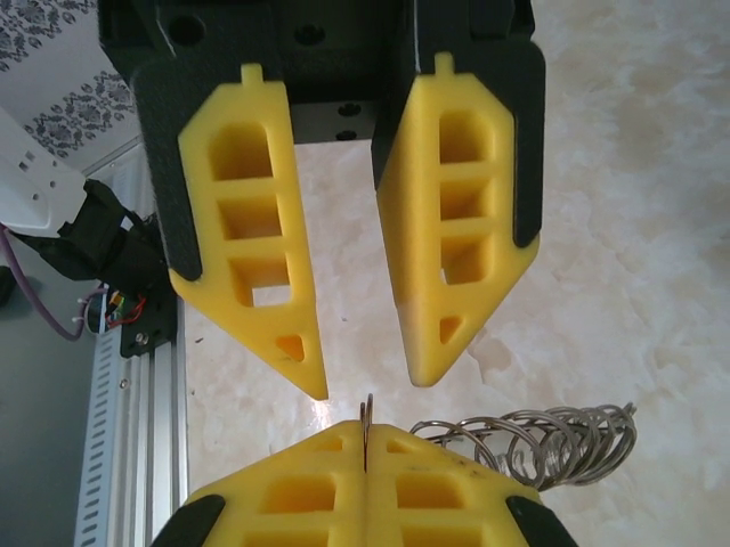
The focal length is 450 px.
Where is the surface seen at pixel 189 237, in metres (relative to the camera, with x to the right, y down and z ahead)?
(-0.032, -0.007, 0.081)

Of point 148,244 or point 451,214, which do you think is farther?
point 148,244

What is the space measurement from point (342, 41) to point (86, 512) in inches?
19.24

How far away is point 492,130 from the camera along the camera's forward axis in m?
0.087

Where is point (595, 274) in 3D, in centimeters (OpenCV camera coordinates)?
(16.8, -0.3, 32.6)

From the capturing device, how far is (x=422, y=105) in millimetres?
84

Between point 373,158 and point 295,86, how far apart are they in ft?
0.111

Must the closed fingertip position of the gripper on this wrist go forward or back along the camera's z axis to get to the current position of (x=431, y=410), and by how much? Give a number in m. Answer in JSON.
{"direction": "forward", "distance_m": 0.236}

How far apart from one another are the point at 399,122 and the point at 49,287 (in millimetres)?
689

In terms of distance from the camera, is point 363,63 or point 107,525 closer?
point 363,63

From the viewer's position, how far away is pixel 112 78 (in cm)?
64.4

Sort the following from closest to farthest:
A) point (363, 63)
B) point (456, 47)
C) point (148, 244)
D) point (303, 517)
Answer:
point (303, 517) < point (456, 47) < point (363, 63) < point (148, 244)

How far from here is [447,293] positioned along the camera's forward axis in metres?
0.090

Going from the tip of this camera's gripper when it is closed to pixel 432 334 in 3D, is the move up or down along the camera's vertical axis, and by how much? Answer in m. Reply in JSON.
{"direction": "up", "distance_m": 0.024}

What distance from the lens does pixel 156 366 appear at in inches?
18.33

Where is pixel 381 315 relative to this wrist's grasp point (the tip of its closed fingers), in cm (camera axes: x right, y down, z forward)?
(1.3, -0.4, 29.1)

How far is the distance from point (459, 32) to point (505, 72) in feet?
0.038

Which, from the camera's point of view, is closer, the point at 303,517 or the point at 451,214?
the point at 303,517

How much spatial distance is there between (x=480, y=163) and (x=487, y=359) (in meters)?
0.265

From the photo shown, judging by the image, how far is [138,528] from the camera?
0.384m

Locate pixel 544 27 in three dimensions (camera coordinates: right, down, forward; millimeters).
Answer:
(187, -262, 464)

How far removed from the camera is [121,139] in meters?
0.719

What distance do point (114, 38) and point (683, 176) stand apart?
37.7cm

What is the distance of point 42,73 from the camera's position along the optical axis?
61.4 centimetres

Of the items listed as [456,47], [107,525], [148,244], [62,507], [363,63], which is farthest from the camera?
[148,244]

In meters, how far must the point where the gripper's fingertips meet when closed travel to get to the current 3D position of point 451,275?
0.045

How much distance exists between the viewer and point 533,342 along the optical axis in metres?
0.322
